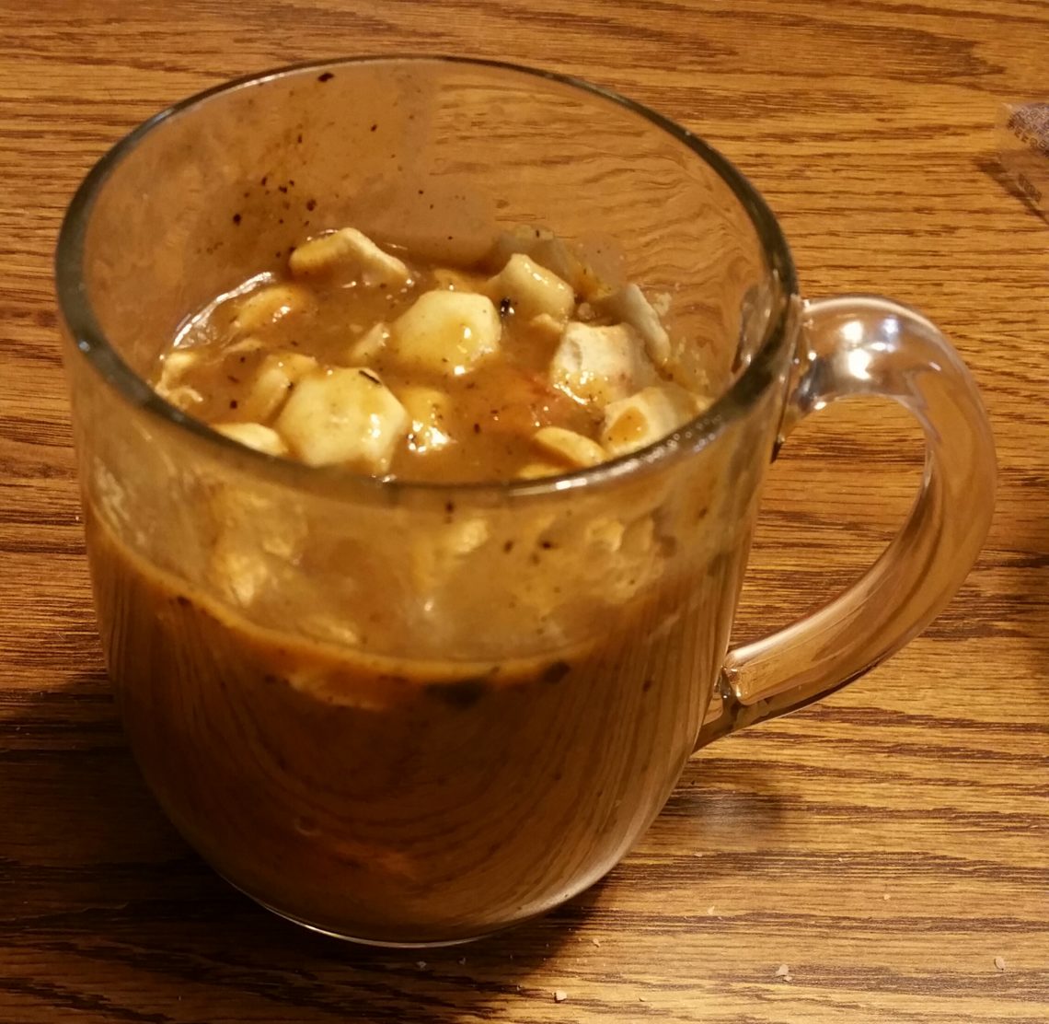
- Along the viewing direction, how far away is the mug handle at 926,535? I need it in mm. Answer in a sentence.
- Relative to the camera, the mug handle at 926,535 sits at a depth of 271mm.
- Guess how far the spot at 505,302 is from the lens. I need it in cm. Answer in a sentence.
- From the viewpoint of this photo, the spot at 505,302 is 31.3cm away.
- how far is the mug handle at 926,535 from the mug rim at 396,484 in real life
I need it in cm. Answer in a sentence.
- The distance of the mug rim at 396,484 from the mug handle at 926,535 is about 8.6cm.
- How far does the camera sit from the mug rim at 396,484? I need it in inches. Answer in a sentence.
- In this image, the depth of the mug rim at 396,484 is roughly 8.5in.
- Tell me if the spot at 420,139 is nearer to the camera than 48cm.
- yep
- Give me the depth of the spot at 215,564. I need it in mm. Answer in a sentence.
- From where the picture was taken, the spot at 215,564 is about 233mm away.
